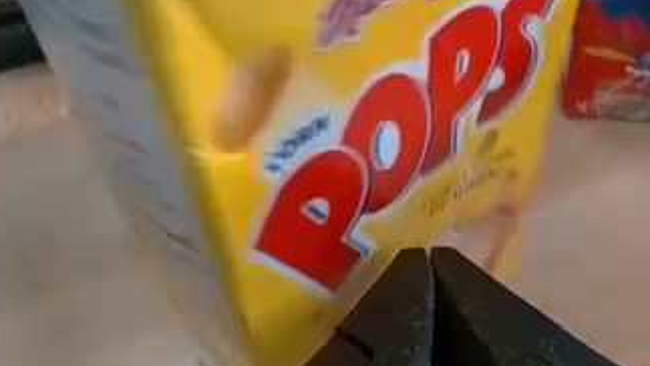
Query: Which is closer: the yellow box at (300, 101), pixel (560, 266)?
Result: The yellow box at (300, 101)
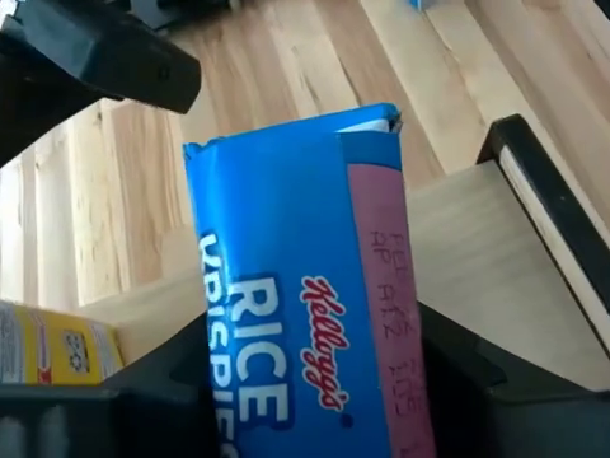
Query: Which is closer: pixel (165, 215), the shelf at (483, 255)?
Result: The shelf at (483, 255)
